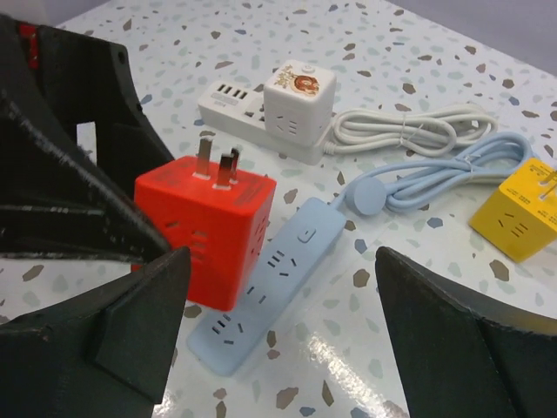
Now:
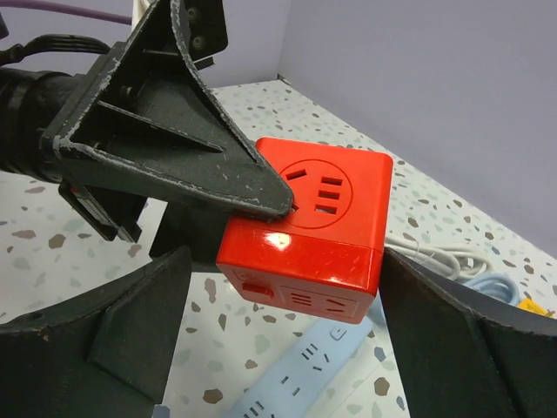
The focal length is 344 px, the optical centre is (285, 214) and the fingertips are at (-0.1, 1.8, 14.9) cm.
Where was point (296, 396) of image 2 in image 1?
[262, 304]
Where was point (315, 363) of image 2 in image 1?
[281, 269]
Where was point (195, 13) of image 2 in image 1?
out of view
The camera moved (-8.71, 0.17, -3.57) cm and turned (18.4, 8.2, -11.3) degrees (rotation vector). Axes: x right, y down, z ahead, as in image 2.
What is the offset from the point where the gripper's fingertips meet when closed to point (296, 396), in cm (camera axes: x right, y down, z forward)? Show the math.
Match in image 1: (262, 304)
Lens distortion: small
Without the rotation = (262, 304) rotated by (-18.4, -8.2, 11.3) degrees = (171, 428)
Disparity in x = 171 − 296 = -125 px
Pixels from centre = 171 − 285 = -114 px
Depth = (focal length × move right − pixels from centre × move ahead) ÷ disparity = (344 × (-8.71) − (-114) × (-3.57)) ÷ (-125) = (-2996.24 − 406.98) ÷ (-125) = -3403.22 ÷ (-125) = 27.2 cm
Right of the camera ≈ 0.9 cm
Down from the camera ≈ 14.5 cm
From the fingertips = (right, down, depth) − fingertips = (0.9, 14.5, 27.2) − (-0.1, 1.8, 14.9) = (1.0, 12.7, 12.3) cm
Would closing now pinch that exact spot? no
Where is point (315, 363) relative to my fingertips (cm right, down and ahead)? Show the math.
Match in image 1: (281, 269)
Lens distortion: small
Without the rotation = (281, 269) rotated by (-18.4, -8.2, 11.3) degrees = (204, 387)
Disparity in x = 204 − 315 = -111 px
Pixels from centre = 204 − 285 = -81 px
Depth = (focal length × move right − pixels from centre × move ahead) ÷ disparity = (344 × (-8.71) − (-81) × (-3.57)) ÷ (-111) = (-2996.24 − 289.17) ÷ (-111) = -3285.41 ÷ (-111) = 29.6 cm
Right of the camera = (x − centre x) × depth ÷ focal length = (315 − 285) × 29.6 ÷ 344 = 2.6 cm
Down from the camera = (y − centre y) × depth ÷ focal length = (363 − 214) × 29.6 ÷ 344 = 12.8 cm
From the fingertips = (right, down, depth) − fingertips = (2.6, 12.8, 29.6) − (-0.1, 1.8, 14.9) = (2.7, 11.0, 14.7) cm
Would closing now pinch that exact spot? no
